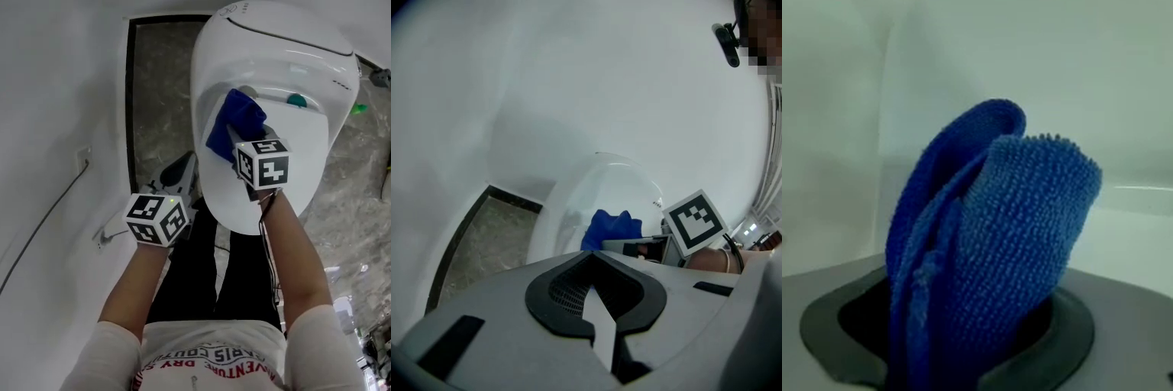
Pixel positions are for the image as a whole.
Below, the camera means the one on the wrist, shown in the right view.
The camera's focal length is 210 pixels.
> From where the camera stands, is the blue cloth near (978, 255) or the surface at (1106, 17) closer? Answer in JSON.
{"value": "blue cloth near (978, 255)"}
> From where the camera stands, is the surface at (782, 225) or the surface at (1098, 55) closer? Answer in JSON.
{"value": "surface at (1098, 55)"}
> From where the camera stands, is the surface at (1087, 58) or the surface at (1145, 155) closer? Answer in JSON.
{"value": "surface at (1087, 58)"}
> Under 200 millimeters from the camera, the surface at (1132, 160)? Answer in JSON.
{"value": true}
> Using depth, how far is the blue cloth near (978, 255) from the surface at (1145, 155) in mm? Answer in JSON.
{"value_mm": 142}
> Let me know the depth of the surface at (1028, 81). In mm, please. Answer in JSON.
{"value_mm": 116}
> Distance between the surface at (1098, 55) and the surface at (1132, 160) please
In mm, please. Answer in JSON.
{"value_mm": 74}
> Determine the distance from the surface at (782, 225) to the surface at (1028, 81). In mm, please. Answer in JSON.
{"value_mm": 540}
